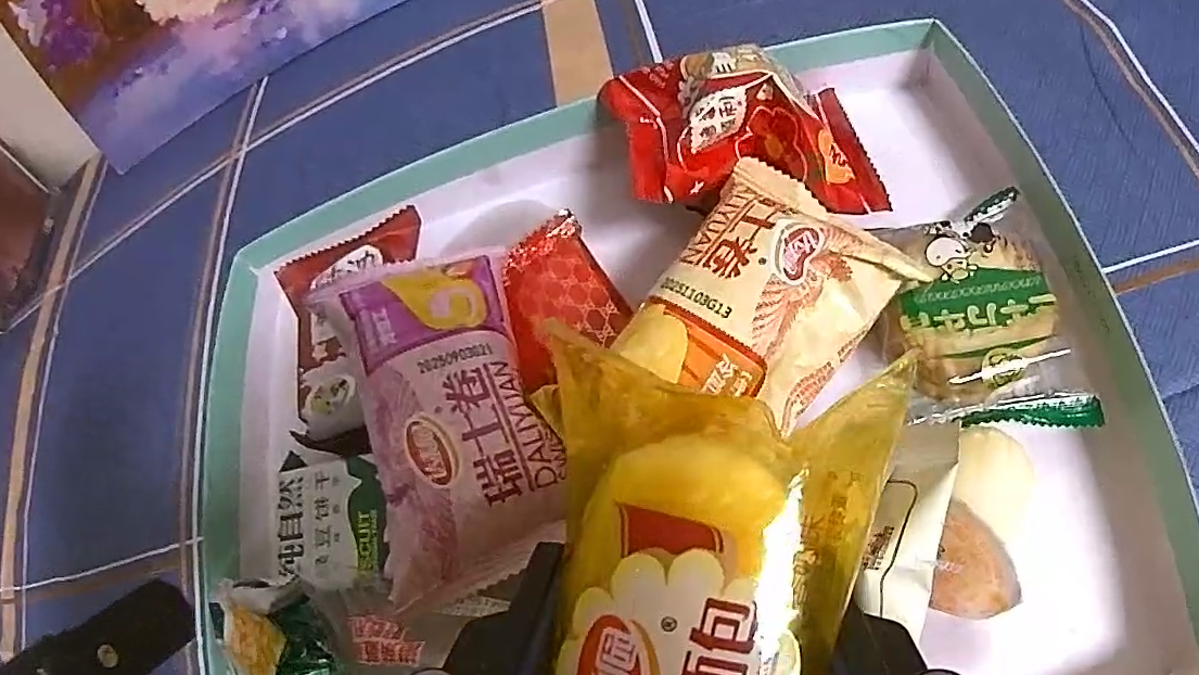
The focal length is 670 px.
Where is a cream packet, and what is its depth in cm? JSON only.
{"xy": [774, 283], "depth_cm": 15.1}
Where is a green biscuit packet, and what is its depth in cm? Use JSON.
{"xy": [985, 327], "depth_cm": 16.0}
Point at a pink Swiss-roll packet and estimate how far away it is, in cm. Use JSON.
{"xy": [459, 403], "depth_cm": 15.3}
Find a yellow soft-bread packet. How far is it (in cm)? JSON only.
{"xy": [698, 598], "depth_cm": 8.5}
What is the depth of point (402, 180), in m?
0.219
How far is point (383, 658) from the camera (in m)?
0.139
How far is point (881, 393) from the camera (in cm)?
10.6
